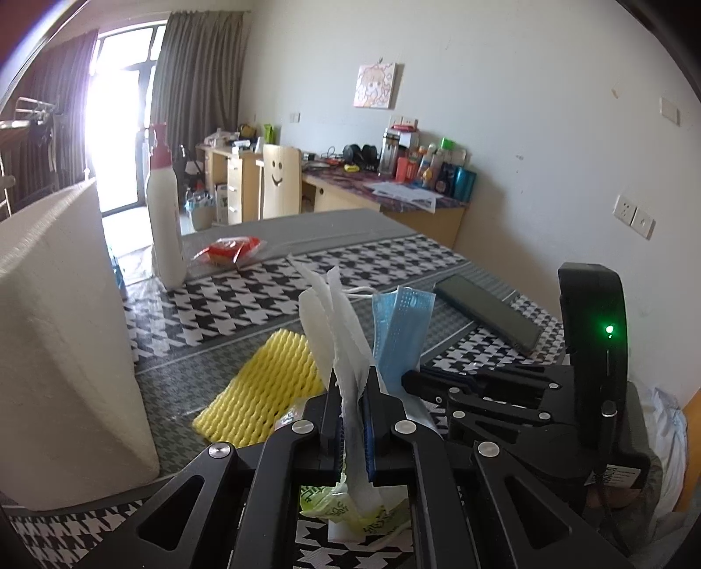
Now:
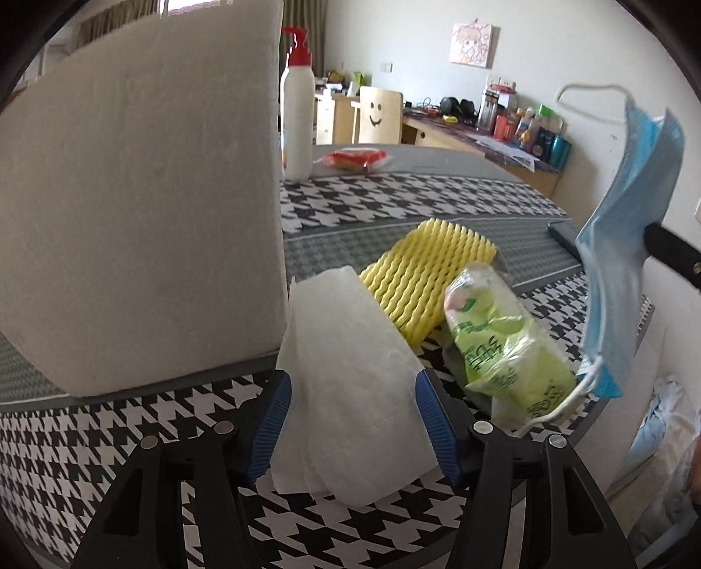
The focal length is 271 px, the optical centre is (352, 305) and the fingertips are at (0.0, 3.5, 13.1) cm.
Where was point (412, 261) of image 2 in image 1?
[251, 390]
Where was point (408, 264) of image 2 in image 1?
[247, 394]
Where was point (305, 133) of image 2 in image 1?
[171, 238]
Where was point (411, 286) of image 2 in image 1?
[245, 421]
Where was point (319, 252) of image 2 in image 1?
[182, 379]
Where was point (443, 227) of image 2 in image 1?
[288, 341]
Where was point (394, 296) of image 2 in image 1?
[231, 431]
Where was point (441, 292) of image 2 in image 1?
[272, 425]
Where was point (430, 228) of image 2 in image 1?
[275, 344]
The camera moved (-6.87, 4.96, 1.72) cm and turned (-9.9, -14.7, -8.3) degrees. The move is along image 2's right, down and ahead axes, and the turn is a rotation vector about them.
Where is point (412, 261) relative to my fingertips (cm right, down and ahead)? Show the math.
Same point in image 1: (251, 390)
Lens distortion: too large to triangulate
Estimated depth ≈ 17.5 cm
Right of the camera = (x - centre x) · depth / focal length = (412 - 352) · 17.5 / 271 = 3.9 cm
Down from the camera = (y - centre y) · depth / focal length = (261 - 305) · 17.5 / 271 = -2.8 cm
Offset = (right, down, depth) - fingertips = (3.9, -2.8, 17.5) - (0.0, 3.5, 13.1) = (3.9, -6.3, 4.4) cm
If I closed now, would that point be between the fingertips? no
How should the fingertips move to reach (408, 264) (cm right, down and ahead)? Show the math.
Same point in image 1: (247, 394)
Lens distortion: too large to triangulate
Estimated depth ≈ 17.4 cm
Right of the camera = (x - centre x) · depth / focal length = (408 - 352) · 17.4 / 271 = 3.6 cm
Down from the camera = (y - centre y) · depth / focal length = (264 - 305) · 17.4 / 271 = -2.6 cm
Offset = (right, down, depth) - fingertips = (3.6, -2.6, 17.4) - (0.0, 3.5, 13.1) = (3.6, -6.1, 4.3) cm
If I closed now, would that point be between the fingertips? no
